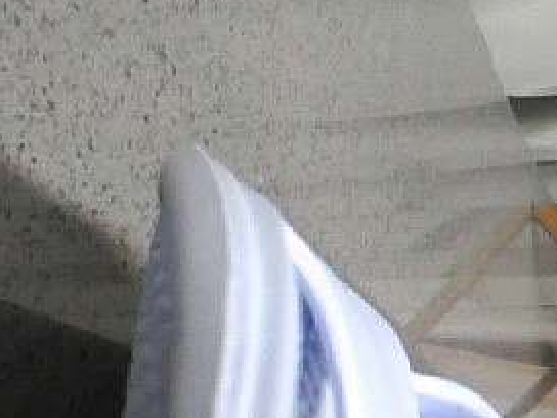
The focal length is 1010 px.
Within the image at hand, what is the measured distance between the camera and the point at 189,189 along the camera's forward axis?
125 mm

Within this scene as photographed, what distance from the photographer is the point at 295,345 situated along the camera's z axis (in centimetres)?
11.2

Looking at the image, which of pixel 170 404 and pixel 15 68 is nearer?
pixel 170 404

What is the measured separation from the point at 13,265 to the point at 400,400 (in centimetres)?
12.4

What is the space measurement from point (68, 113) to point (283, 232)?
0.493 ft

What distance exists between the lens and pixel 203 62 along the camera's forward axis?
33.6cm

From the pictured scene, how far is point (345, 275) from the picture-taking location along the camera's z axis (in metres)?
0.450

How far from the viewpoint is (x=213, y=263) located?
4.51 inches

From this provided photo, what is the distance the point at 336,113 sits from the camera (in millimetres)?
452

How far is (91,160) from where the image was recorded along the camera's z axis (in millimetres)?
271

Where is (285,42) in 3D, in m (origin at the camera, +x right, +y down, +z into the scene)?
(0.003, -0.066, 0.402)

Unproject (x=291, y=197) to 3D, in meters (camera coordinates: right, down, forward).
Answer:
(0.005, -0.004, 0.400)

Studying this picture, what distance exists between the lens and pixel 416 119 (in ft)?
1.885

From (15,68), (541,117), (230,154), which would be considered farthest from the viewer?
(541,117)

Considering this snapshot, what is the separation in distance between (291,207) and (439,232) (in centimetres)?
22.5

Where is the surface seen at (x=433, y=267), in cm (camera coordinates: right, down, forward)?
(9.0, 3.4, 59.1)

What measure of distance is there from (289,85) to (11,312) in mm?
195

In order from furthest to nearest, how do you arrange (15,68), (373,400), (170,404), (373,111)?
(373,111) → (15,68) → (373,400) → (170,404)

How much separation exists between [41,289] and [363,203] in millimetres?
255

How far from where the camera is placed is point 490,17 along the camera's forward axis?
74.6 cm

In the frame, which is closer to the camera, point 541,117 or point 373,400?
point 373,400

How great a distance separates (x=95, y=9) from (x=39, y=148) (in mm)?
49
